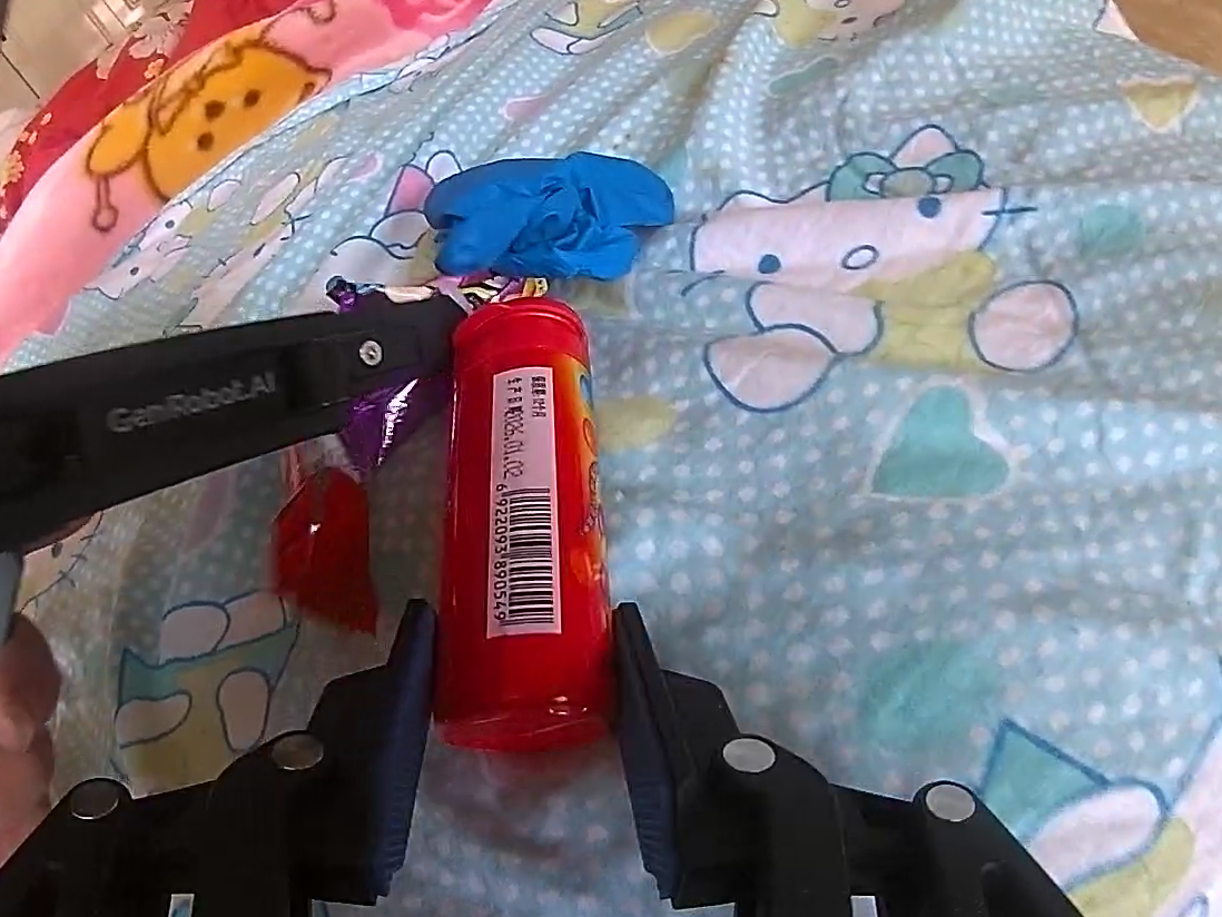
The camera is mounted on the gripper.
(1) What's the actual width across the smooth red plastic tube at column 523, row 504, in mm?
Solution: About 28 millimeters
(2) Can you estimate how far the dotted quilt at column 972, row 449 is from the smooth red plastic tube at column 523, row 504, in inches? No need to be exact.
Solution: About 3 inches
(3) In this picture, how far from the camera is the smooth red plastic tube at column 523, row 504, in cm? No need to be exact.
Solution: About 12 centimeters
